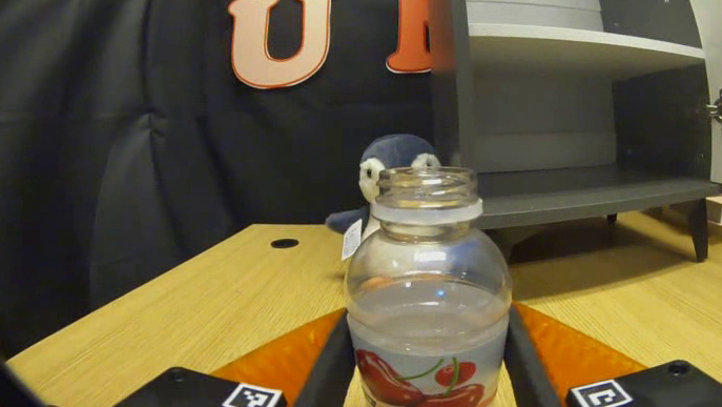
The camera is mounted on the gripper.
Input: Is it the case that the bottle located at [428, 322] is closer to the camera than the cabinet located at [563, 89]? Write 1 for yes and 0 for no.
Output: 1
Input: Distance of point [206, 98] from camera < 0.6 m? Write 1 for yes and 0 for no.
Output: 0
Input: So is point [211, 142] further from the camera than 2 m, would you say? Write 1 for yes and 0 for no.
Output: 0
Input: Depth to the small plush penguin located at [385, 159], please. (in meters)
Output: 0.37 m
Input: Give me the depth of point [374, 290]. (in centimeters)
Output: 12 cm
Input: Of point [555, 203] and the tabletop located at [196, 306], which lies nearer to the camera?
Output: point [555, 203]
